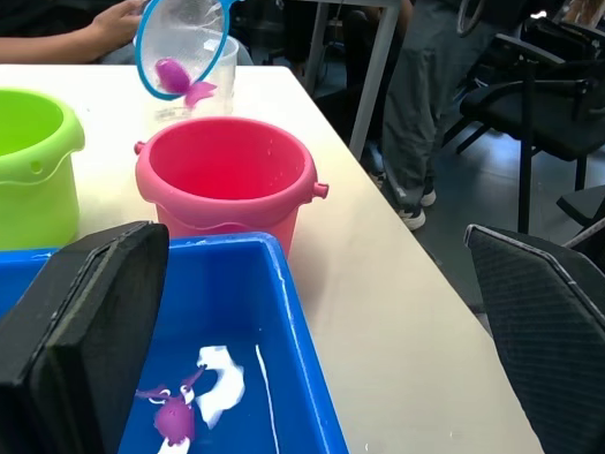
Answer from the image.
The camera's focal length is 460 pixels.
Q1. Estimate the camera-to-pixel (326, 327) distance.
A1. About 293 mm.

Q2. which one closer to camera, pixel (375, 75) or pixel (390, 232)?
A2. Pixel (390, 232) is closer.

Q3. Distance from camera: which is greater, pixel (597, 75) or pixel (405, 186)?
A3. That would be pixel (405, 186).

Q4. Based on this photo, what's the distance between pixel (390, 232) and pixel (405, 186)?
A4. That's roughly 1060 mm.

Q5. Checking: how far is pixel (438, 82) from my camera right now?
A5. About 1195 mm.

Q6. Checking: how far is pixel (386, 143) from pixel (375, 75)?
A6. They're about 203 mm apart.

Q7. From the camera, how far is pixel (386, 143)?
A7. Maybe 1364 mm.

